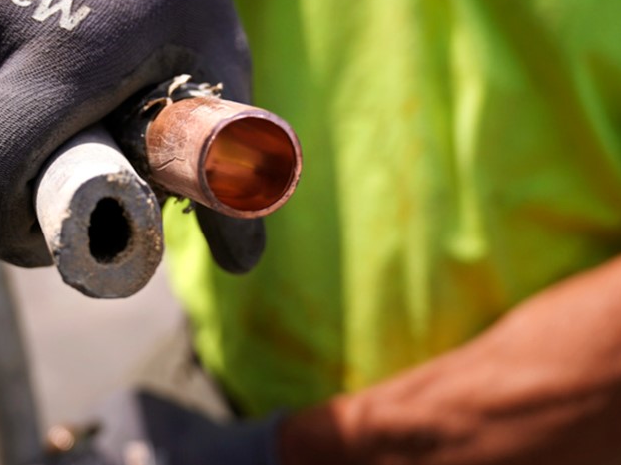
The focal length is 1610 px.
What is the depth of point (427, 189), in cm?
62.5
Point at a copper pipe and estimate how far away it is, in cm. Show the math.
Location: (225, 156)
Edges: (146, 133), (298, 176)
Span in pixels = sqrt((298 - 146)^2 + (176 - 133)^2) = 158 px
Physical span ≈ 4.2 cm
Depth = focal length * physical span / span in pixels = 1610 * 4.2 / 158 = 42.8 cm
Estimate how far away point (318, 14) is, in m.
0.637
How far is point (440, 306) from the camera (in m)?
0.640
